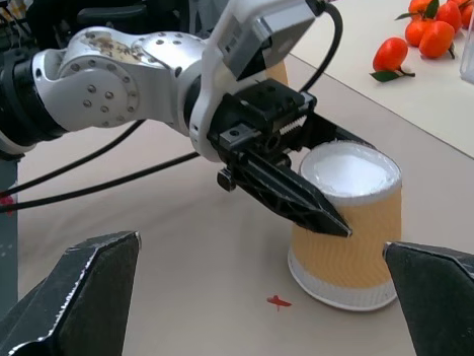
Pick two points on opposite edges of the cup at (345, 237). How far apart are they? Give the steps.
Real span ≈ 10.2 cm
Endpoints: (339, 308), (354, 143)
Apparent span = √((354 − 339)² + (308 − 143)²) = 166 px
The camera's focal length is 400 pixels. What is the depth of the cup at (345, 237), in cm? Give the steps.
Distance from the camera = focal length × real span ÷ apparent span = 400 × 10.2 ÷ 166 = 24.6 cm
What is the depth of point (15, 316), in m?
0.063
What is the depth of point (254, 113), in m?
0.244
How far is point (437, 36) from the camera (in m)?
0.500
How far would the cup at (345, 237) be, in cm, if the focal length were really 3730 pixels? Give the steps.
Distance from the camera = focal length × real span ÷ apparent span = 3730 × 10.2 ÷ 166 = 229.2 cm
